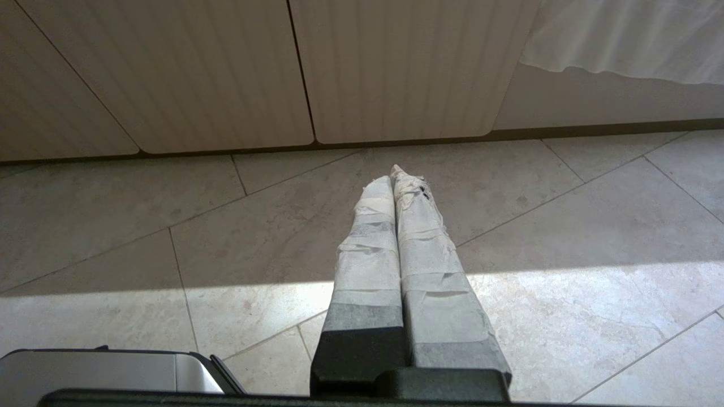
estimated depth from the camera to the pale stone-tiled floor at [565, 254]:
76.4cm
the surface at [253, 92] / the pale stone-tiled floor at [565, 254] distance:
72.7cm
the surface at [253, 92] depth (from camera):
74.0cm
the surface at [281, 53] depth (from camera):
66.7cm
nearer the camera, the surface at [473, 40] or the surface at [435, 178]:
The surface at [473, 40]
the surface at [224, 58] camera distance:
66.8cm
